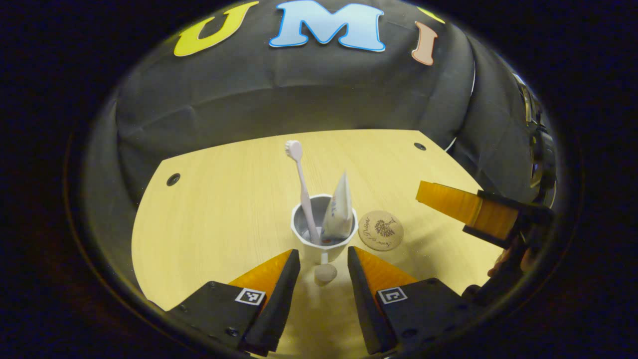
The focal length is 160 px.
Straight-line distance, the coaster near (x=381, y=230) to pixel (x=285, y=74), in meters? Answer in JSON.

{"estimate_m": 0.560}

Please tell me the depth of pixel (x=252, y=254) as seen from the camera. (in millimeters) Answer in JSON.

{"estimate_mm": 223}

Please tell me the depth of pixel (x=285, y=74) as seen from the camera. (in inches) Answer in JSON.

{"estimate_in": 15.3}

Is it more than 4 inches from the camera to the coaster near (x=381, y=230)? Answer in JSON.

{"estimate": true}

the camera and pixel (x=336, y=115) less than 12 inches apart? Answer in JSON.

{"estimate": false}

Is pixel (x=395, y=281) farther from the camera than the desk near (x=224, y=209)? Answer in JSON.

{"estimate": false}

